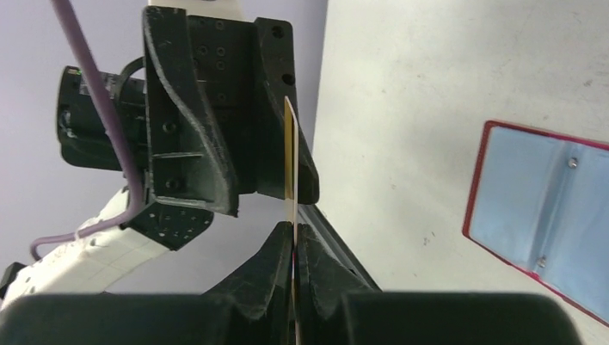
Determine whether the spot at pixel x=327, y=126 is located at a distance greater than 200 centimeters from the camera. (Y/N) N
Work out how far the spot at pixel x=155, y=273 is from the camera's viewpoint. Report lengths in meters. 0.758 meters
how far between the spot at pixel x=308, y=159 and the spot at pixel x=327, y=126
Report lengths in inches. 19.6 inches
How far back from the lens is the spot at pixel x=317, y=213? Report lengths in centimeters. 70.9 centimeters
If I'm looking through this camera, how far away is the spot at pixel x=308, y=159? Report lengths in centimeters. 16.1 centimeters
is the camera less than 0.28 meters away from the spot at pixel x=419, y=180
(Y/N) N
